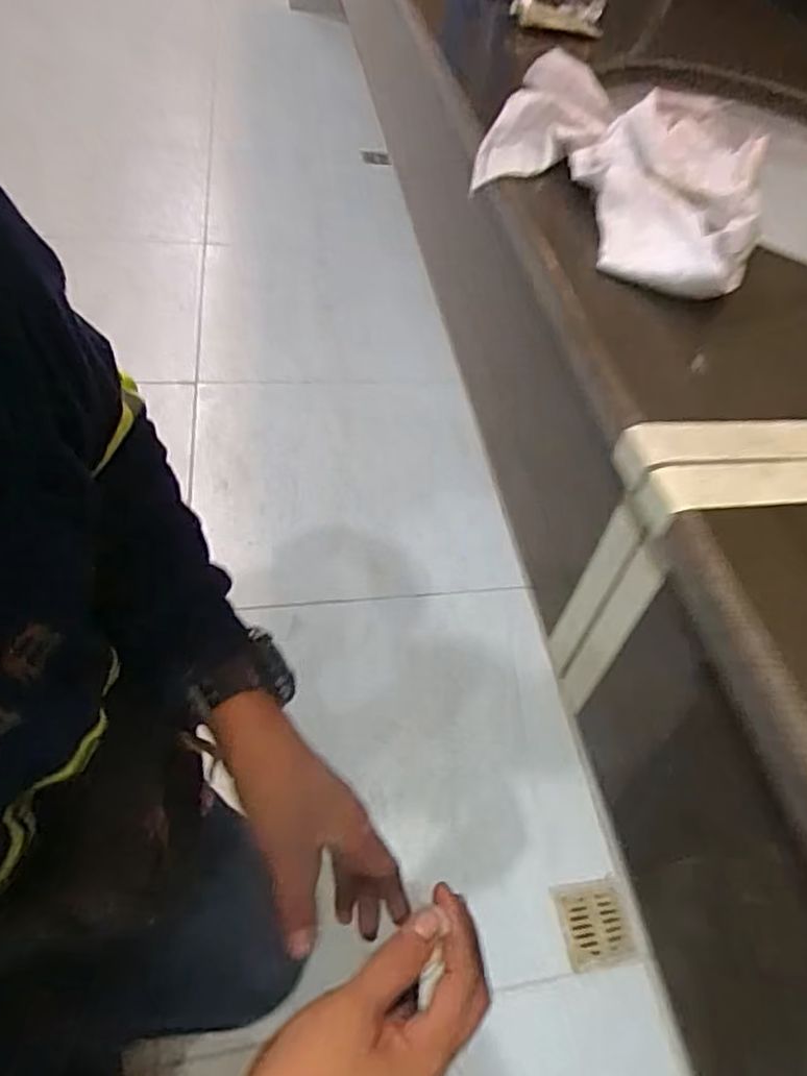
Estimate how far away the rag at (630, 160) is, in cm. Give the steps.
Endpoints: (481, 141), (757, 236)
True size ≈ 19.0 cm
Size in the image = √((757 - 481)² + (236 - 141)²) = 292 px
Focal length ≈ 670 px
Distance from the camera = focal length · true size / size in the image = 670 · 19.0 / 292 = 43.6 cm
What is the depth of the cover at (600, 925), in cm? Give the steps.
Endpoints: (583, 882), (607, 967)
True size ≈ 12.0 cm
Size in the image = √((607 - 583)² + (967 - 882)²) = 88 px
Distance from the camera = focal length · true size / size in the image = 670 · 12.0 / 88 = 91.4 cm
